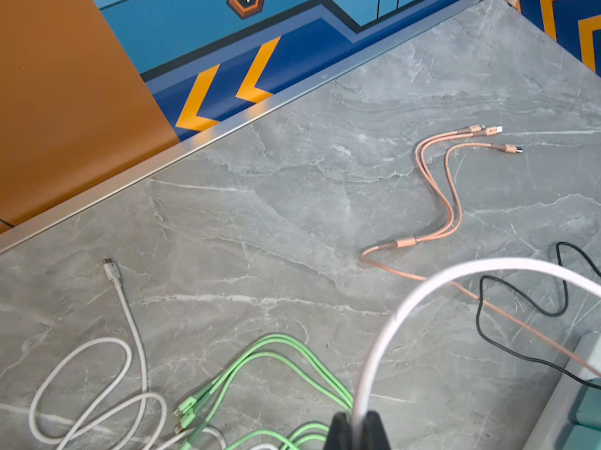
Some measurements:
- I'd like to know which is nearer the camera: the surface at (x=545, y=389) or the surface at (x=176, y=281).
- The surface at (x=545, y=389)
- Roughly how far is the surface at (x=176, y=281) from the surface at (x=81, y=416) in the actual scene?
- About 5.0 inches
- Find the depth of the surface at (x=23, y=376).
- About 13.8 inches
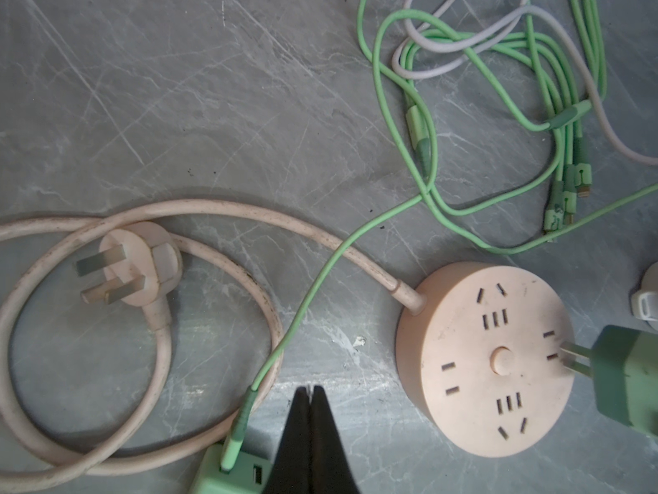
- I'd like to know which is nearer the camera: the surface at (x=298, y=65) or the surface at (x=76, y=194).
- The surface at (x=76, y=194)
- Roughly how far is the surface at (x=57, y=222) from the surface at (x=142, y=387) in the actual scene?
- About 3.6 inches
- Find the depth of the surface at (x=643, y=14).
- About 8.8 inches
